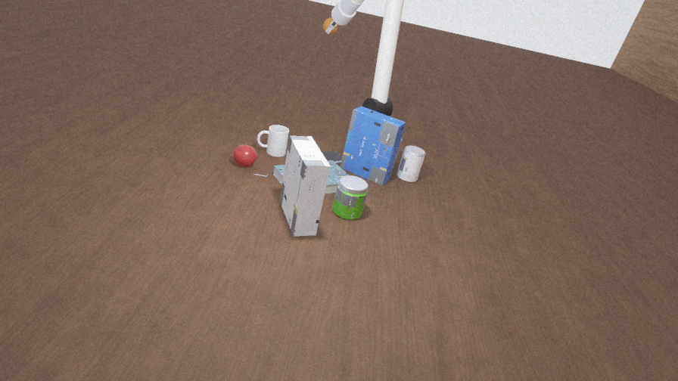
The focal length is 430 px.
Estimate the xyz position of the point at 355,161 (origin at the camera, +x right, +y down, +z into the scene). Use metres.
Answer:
(0.055, -0.098, 1.448)

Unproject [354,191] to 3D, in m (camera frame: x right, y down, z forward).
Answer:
(0.042, 0.003, 1.164)

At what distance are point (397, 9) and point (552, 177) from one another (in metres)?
0.960

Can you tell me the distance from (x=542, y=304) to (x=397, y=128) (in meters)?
0.632

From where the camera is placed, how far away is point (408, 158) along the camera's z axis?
57.03 inches

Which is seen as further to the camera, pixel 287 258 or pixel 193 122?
pixel 193 122

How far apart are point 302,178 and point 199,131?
662 mm

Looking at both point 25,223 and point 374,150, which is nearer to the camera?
point 25,223

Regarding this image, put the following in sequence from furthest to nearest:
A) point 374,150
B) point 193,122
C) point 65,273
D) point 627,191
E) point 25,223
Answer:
point 627,191 > point 193,122 > point 374,150 > point 25,223 > point 65,273

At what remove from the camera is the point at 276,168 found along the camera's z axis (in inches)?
52.09

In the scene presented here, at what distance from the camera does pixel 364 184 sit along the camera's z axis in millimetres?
1199

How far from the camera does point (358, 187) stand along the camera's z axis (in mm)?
1176

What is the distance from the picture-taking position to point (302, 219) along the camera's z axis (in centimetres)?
107.5

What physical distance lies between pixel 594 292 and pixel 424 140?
0.941 m

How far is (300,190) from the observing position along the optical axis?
3.385ft

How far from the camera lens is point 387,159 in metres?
1.385

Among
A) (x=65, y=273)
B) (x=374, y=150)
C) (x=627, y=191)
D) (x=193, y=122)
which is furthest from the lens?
(x=627, y=191)

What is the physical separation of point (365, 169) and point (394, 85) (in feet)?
4.253

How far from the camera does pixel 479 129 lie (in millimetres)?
2165

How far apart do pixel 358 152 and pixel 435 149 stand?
20.33 inches

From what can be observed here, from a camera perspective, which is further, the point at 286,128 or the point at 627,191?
the point at 627,191

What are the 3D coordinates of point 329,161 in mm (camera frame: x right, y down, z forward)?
(-32, -98, 1440)

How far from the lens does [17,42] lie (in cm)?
194.1
